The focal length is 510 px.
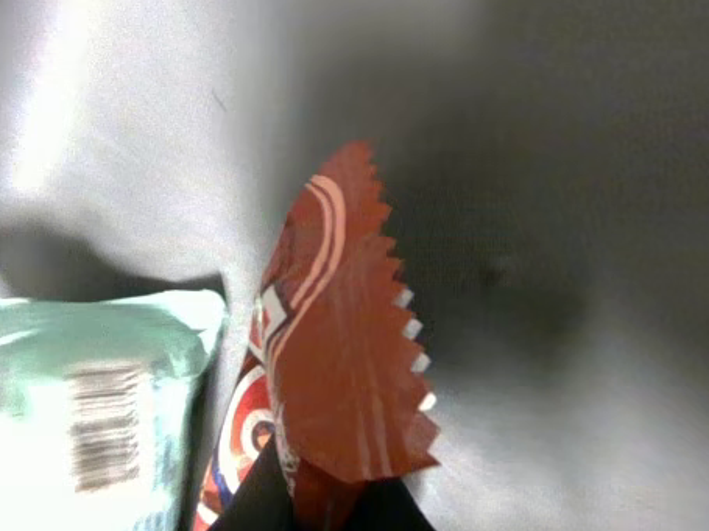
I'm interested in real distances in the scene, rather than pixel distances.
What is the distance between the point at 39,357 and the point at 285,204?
0.174 ft

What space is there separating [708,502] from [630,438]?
0.019 m

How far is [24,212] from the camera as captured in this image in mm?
110

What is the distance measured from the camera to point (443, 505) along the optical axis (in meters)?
0.111

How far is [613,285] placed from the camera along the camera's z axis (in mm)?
96

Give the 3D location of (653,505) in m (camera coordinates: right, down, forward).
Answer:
(0.059, 0.048, 0.104)

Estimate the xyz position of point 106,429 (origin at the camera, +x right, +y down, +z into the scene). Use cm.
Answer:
(-4.5, 3.0, 8.9)

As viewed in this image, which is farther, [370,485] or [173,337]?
[173,337]

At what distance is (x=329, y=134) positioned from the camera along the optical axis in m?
0.097

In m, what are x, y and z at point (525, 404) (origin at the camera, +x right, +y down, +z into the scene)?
(0.034, 0.028, 0.104)

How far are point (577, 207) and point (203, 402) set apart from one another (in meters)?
0.083

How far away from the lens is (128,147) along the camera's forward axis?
0.103 m

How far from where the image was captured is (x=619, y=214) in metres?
0.093

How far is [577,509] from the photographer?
107 mm

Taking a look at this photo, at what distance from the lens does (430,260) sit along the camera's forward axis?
0.100 meters

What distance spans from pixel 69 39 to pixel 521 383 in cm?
11.5

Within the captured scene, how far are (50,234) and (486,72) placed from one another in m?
0.099

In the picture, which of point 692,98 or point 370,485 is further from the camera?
point 692,98

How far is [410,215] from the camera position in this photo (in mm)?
98

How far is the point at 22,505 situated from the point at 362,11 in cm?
10.6

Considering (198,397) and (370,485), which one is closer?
(370,485)
